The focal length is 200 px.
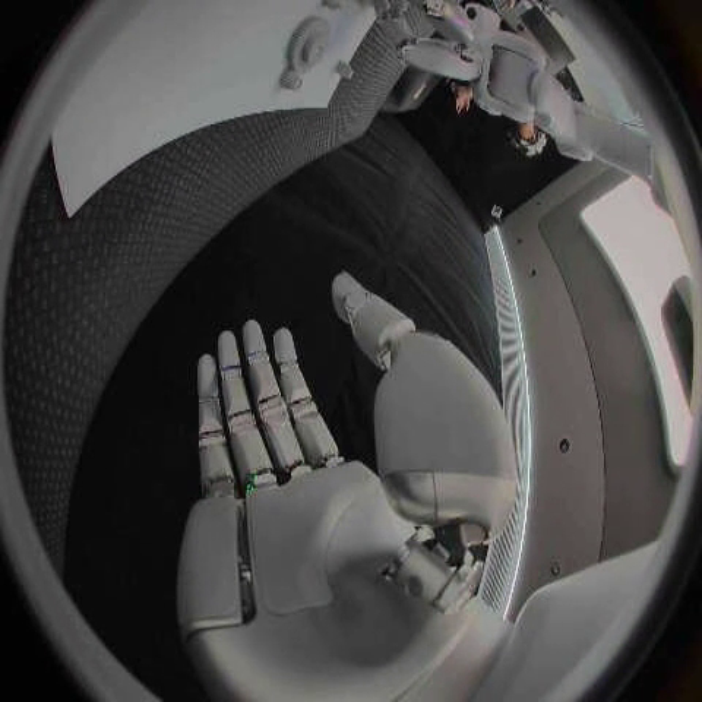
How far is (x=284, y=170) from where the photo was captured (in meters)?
0.308

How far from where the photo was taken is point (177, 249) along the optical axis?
0.565ft

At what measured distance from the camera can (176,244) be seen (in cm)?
16.6

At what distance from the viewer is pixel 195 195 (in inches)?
5.98

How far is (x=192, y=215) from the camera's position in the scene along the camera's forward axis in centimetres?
16.6

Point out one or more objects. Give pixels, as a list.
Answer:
- board [174,89]

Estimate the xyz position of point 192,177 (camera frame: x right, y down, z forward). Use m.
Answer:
(-0.155, -0.140, 0.133)

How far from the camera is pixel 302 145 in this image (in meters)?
0.297

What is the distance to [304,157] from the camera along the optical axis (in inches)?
13.45

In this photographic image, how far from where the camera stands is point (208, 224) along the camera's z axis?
20.5cm
